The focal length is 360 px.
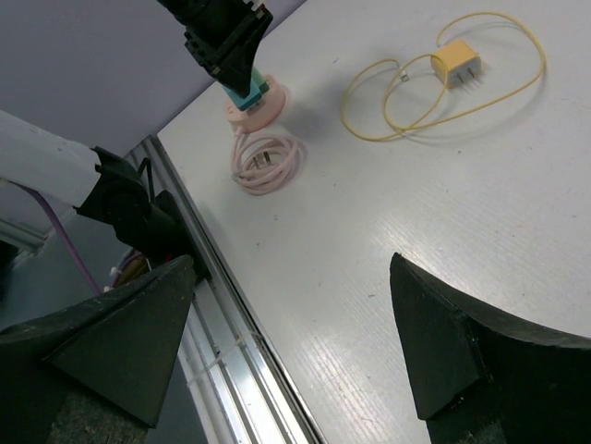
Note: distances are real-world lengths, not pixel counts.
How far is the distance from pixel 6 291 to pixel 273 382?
0.614m

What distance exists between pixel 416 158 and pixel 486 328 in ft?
1.166

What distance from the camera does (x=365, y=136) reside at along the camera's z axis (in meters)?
0.456

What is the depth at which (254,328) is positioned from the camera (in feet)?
1.283

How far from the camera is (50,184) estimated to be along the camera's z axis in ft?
1.207

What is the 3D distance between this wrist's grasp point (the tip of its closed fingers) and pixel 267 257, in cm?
28.7

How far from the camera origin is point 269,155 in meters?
0.520

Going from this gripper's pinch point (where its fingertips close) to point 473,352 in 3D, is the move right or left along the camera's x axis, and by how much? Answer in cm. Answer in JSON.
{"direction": "right", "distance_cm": 4.1}

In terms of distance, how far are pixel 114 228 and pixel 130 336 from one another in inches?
14.75

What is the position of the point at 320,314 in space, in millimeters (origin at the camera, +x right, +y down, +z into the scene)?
(18, 95, 365)

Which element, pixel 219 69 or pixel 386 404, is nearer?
pixel 386 404

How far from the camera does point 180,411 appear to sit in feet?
1.247

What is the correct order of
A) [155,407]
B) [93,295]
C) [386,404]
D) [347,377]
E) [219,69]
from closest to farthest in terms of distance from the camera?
[155,407] → [386,404] → [347,377] → [219,69] → [93,295]

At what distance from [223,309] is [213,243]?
0.330 ft

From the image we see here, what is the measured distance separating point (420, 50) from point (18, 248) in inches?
32.55

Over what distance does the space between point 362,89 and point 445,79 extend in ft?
0.388

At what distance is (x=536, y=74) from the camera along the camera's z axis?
0.389 metres

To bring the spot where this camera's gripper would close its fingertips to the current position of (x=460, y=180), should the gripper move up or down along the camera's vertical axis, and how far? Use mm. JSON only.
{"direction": "up", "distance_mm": 58}

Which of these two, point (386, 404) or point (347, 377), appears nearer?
point (386, 404)

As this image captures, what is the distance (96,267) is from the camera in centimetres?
58.2

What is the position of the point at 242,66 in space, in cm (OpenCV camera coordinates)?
(-7.5, -19.1, 45.0)

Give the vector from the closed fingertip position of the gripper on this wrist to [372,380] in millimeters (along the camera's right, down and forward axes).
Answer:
(66, 120, 162)

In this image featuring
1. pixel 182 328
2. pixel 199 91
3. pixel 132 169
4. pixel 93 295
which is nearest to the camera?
pixel 182 328

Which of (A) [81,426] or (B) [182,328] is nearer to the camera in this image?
(A) [81,426]

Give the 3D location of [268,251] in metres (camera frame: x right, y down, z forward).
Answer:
(-0.041, 0.037, 0.437)

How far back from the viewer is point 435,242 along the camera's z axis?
348 mm

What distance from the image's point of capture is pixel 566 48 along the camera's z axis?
388mm
